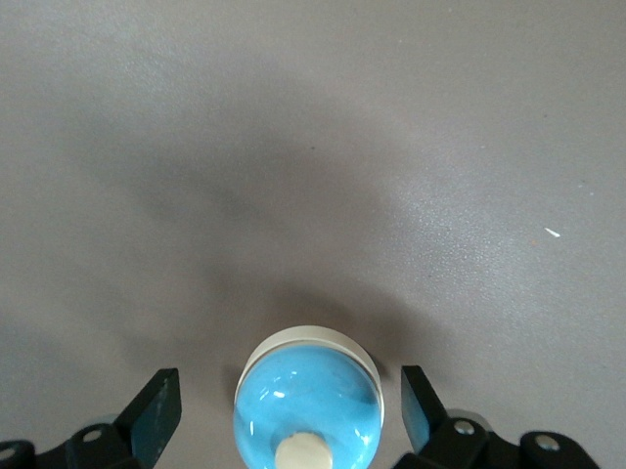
Estimate depth: the bell seen at (312, 395).
Answer:
5.2 in.
what's the real distance the bell seen at (312, 395) to the point at (474, 297)
Answer:
3.1 in.
Checking: how far is the point at (514, 397) from my camera right now?
Answer:
6.3 in.
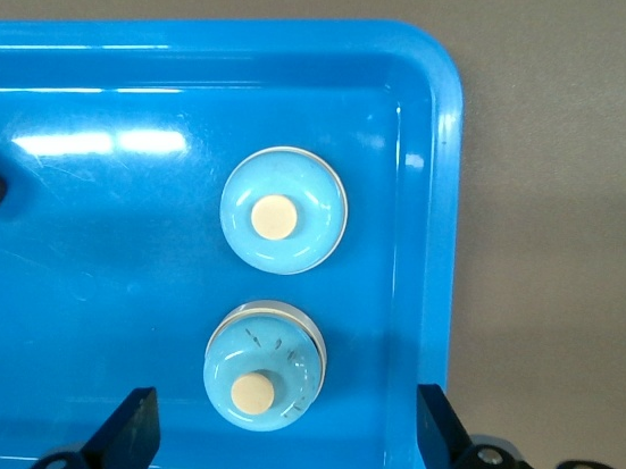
Estimate depth: the blue tray seen at (433, 186).
Answer:
7.7 in.
what's the real distance the light blue bell seen at (263, 366) to the blue tray seen at (433, 186)
Answer:
4.4 in.
Checking: how far is the light blue bell seen at (263, 366) from my camera right now?
Answer:
8.0 in.
